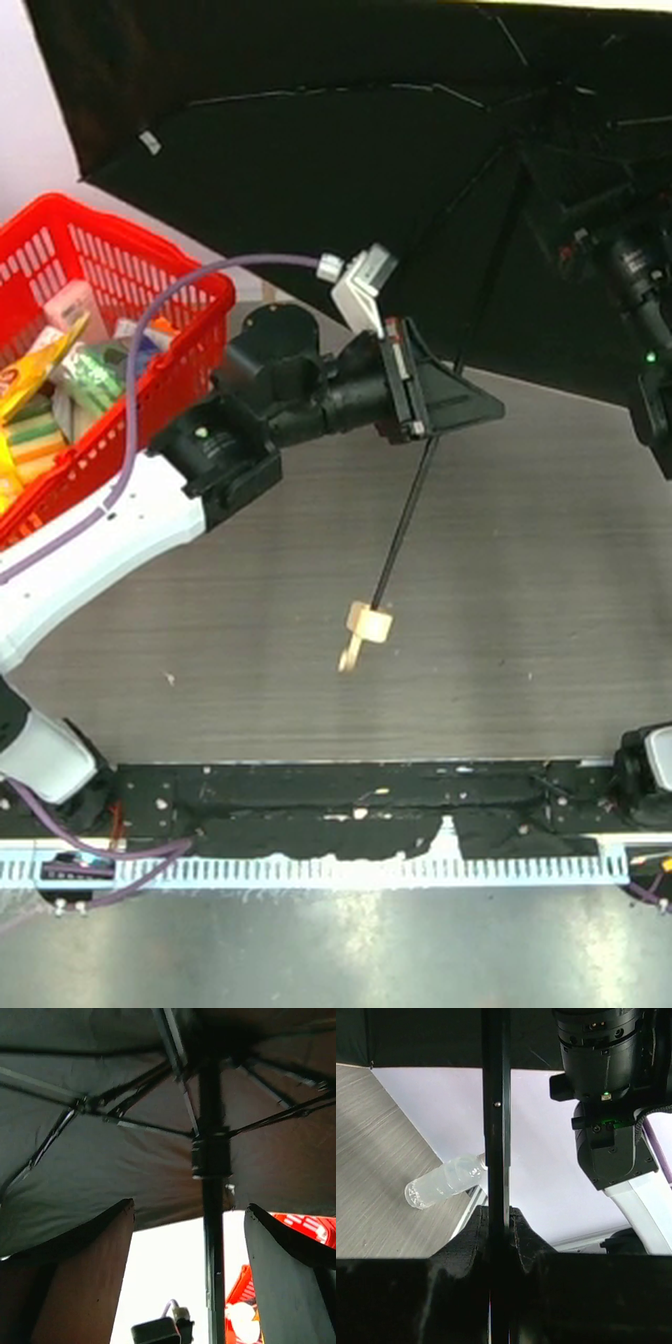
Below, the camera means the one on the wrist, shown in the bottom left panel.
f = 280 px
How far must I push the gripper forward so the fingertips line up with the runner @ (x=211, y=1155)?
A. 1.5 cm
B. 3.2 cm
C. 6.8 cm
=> B
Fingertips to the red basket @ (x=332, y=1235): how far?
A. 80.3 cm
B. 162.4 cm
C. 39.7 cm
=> C
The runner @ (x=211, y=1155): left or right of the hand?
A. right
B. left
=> A
